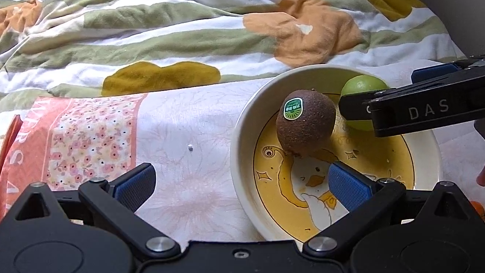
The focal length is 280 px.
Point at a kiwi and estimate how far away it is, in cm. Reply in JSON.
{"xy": [305, 119], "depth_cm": 21.9}
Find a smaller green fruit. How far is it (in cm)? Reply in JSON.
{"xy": [359, 84], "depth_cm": 23.2}
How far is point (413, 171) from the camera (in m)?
0.23
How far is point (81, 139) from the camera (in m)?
0.26
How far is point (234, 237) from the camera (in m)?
0.21
